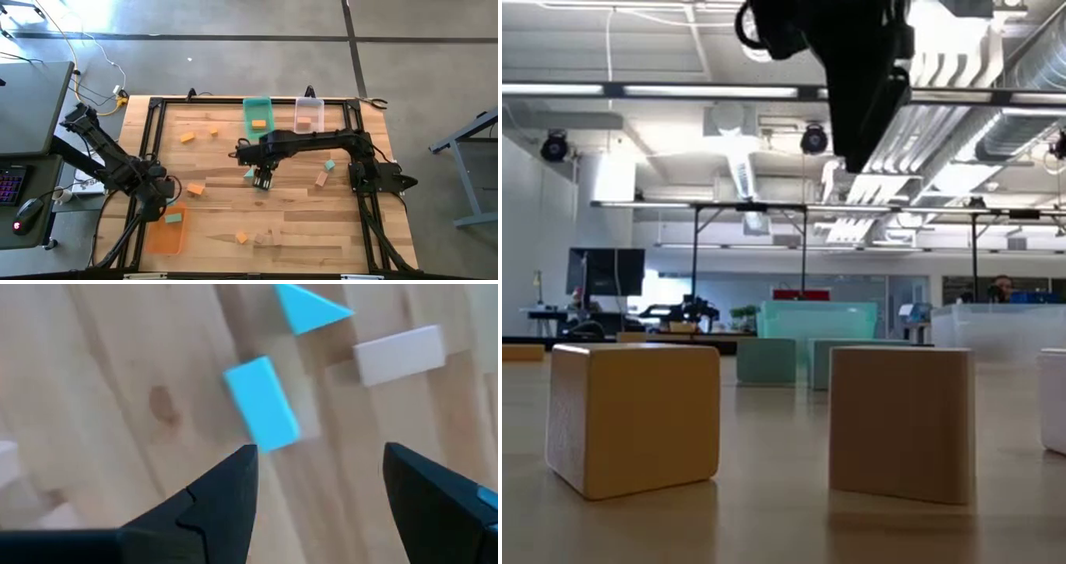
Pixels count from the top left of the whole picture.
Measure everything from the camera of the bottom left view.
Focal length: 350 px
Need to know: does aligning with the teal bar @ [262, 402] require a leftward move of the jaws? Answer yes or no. yes
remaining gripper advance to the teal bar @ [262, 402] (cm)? 11.7 cm
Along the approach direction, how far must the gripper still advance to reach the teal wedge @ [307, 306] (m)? 0.130 m
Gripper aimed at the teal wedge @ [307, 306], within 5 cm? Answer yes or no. yes
